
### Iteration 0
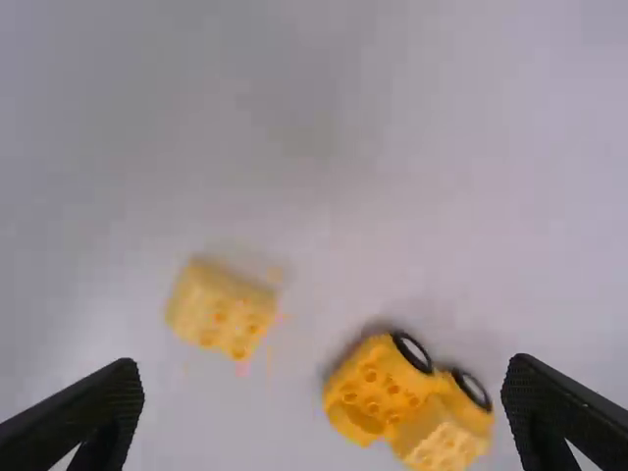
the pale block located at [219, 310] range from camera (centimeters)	16
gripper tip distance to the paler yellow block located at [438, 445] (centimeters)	13

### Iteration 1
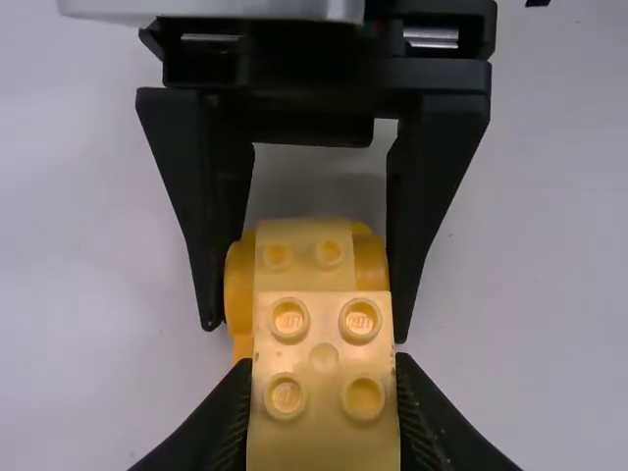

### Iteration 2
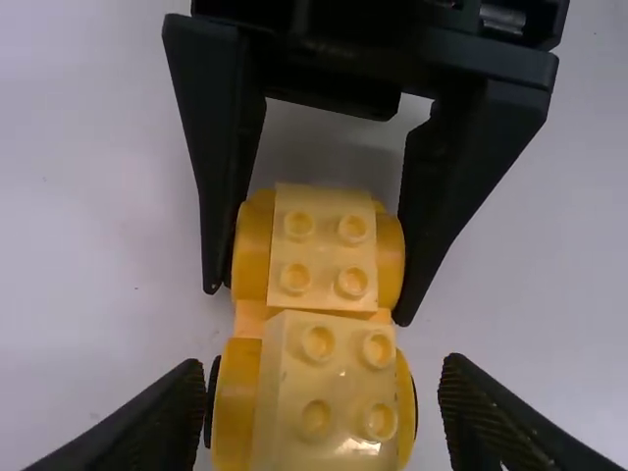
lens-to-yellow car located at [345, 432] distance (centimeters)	9
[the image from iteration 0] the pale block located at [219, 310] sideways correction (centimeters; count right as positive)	-4
